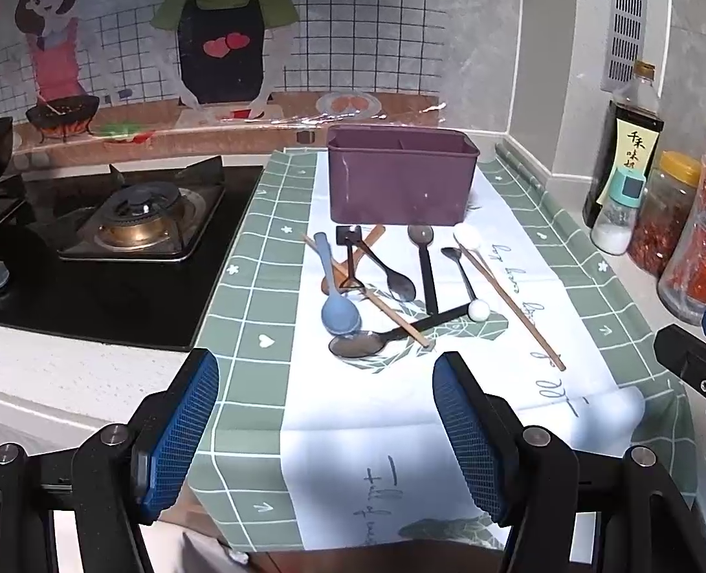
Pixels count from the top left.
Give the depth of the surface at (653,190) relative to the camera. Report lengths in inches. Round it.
around 17 inches
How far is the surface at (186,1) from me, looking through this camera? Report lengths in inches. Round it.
around 21 inches
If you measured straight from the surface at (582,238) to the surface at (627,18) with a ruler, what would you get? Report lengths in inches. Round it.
around 14 inches
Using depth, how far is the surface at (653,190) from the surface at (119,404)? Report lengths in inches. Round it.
around 26 inches
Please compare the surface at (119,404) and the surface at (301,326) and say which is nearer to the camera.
the surface at (119,404)
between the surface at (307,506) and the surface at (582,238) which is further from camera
the surface at (582,238)
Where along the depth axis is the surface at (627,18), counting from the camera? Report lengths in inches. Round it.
around 15 inches
